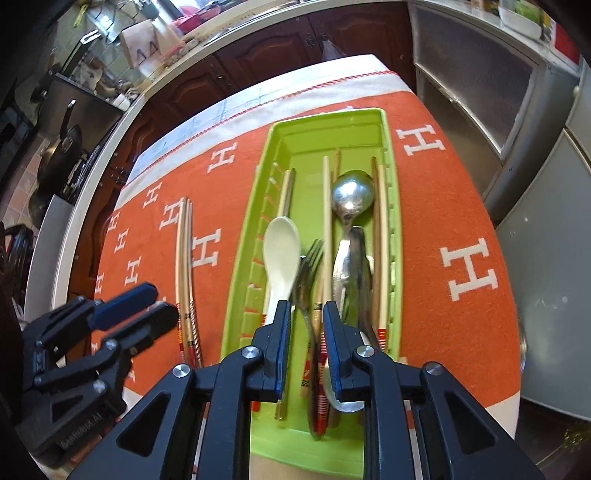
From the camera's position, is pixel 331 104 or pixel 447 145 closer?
pixel 447 145

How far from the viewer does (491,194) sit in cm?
58.6

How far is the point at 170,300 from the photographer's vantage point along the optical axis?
28.3 cm

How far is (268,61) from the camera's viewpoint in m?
0.78

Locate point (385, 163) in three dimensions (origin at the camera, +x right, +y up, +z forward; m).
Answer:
(0.082, 0.093, 0.213)

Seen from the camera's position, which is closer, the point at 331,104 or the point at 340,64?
the point at 331,104

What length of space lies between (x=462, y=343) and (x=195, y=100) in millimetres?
1378

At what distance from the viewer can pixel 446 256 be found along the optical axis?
189 mm

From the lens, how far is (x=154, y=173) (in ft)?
1.50

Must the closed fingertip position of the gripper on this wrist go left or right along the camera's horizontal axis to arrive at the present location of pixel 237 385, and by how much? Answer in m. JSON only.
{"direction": "left", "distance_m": 0.023}

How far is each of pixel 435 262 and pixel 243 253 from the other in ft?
0.59

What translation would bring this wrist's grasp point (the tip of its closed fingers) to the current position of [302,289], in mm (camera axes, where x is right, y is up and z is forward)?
(-5, 2, 76)

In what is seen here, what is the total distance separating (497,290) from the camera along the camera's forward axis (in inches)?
6.21

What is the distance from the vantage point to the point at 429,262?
19.3 cm

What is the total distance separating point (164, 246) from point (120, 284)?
0.557ft

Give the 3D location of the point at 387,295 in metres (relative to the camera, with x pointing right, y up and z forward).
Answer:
(0.072, -0.039, 0.188)

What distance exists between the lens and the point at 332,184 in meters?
0.24

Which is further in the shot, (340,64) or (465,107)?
(465,107)

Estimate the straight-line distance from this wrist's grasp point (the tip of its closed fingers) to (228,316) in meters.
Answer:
0.09

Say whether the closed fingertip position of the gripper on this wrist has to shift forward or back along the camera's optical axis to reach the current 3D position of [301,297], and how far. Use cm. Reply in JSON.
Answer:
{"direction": "forward", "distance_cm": 7.5}

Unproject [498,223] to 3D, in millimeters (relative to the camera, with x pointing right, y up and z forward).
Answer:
(826, 125, 707)

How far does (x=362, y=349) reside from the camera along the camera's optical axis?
0.08 metres

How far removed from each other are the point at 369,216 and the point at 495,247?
0.466ft

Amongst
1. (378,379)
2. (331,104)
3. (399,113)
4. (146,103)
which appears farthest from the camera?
(146,103)

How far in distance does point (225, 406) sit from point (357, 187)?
219mm

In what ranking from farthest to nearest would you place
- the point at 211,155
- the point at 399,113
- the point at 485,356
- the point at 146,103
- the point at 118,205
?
1. the point at 146,103
2. the point at 118,205
3. the point at 211,155
4. the point at 399,113
5. the point at 485,356

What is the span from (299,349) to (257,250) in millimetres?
105
